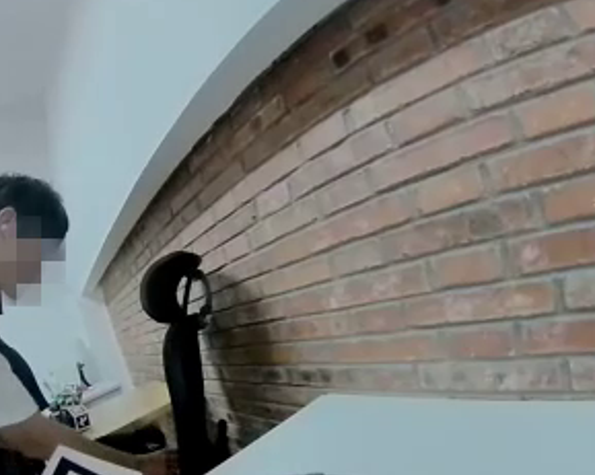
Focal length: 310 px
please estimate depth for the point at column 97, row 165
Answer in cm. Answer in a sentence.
It's 114.2 centimeters away.
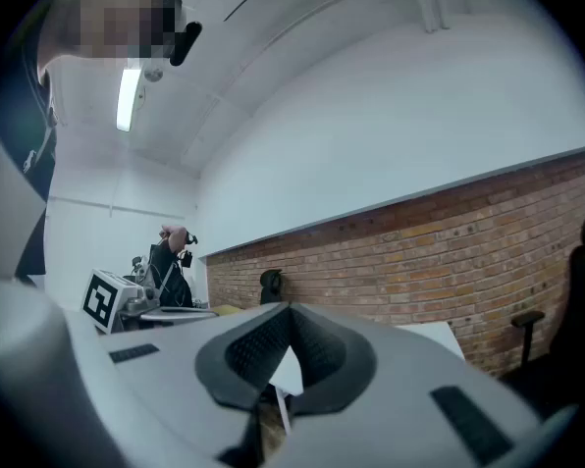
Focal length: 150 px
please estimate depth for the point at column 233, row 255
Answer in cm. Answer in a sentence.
It's 167.7 centimeters away.
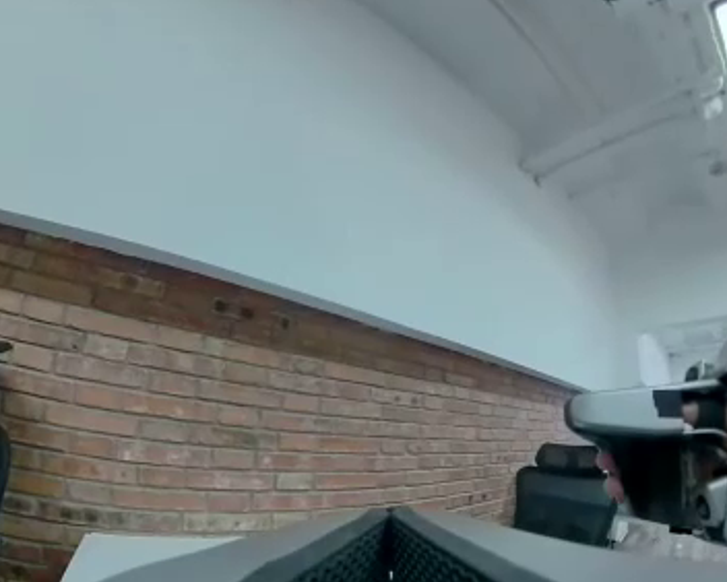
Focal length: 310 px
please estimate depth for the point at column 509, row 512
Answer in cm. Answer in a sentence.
It's 122.8 centimeters away.
